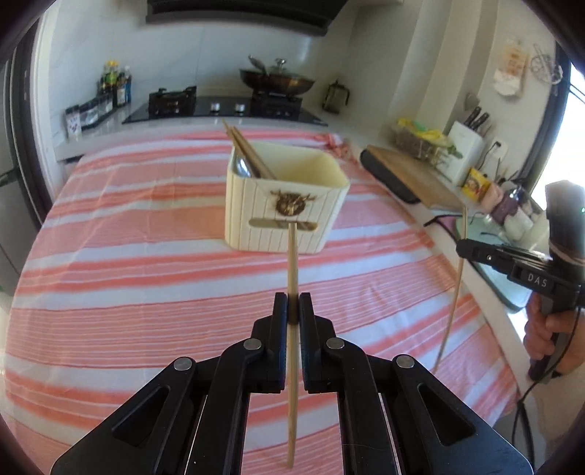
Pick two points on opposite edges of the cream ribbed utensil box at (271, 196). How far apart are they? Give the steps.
Physical size ≈ 15.1 cm
Endpoints: (226, 194), (343, 201)
Apparent size = √((343 - 226)² + (201 - 194)²) = 117 px
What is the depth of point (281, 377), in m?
0.063
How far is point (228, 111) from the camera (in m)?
0.673
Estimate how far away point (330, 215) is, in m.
0.303
